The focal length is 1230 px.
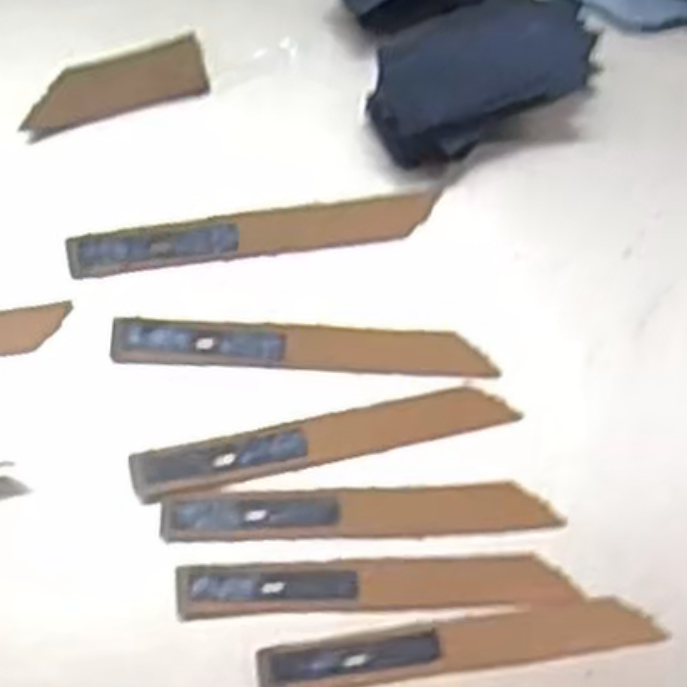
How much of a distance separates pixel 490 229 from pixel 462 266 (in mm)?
17

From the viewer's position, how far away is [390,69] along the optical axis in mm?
409

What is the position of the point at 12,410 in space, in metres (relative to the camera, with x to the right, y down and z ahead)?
(-0.108, 0.022, 0.399)

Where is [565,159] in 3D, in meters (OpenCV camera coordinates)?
(0.077, -0.063, 0.437)

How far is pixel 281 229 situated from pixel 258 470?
3.35 inches

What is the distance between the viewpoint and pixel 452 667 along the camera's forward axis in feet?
1.231

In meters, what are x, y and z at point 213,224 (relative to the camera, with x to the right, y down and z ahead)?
(-0.044, -0.040, 0.421)

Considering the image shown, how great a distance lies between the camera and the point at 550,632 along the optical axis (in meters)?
0.381

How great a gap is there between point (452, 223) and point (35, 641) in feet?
0.643

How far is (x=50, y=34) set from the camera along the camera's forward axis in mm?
442

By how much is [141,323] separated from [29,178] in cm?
6.6

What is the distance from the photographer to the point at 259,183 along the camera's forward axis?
430 mm

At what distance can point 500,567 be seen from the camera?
1.266 feet

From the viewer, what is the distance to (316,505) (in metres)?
0.390

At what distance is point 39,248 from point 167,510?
0.329 ft

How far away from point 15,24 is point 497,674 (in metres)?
0.278

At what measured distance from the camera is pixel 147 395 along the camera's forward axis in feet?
1.318

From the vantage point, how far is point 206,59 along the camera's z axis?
44.2 cm
